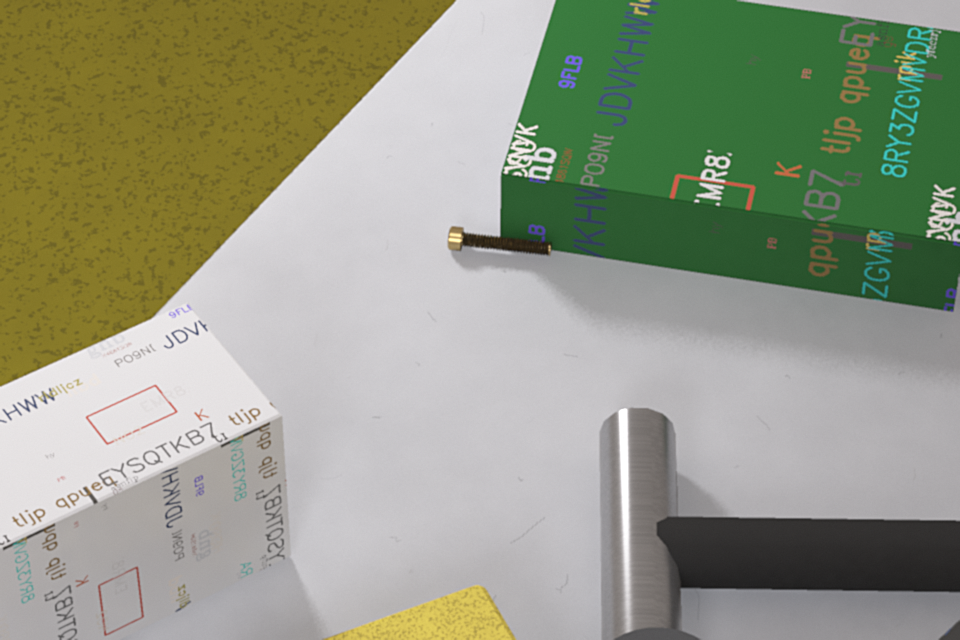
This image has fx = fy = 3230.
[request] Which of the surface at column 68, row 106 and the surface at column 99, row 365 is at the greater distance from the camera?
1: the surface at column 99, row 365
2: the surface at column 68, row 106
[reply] 2
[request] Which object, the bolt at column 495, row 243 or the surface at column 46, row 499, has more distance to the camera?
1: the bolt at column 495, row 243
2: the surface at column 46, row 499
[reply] 1
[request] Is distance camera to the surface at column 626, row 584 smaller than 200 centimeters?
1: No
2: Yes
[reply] 2
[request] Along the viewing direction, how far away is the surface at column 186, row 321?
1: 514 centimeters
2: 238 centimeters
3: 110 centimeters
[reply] 3
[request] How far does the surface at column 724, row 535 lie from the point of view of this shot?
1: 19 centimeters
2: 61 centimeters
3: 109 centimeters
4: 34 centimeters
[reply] 3
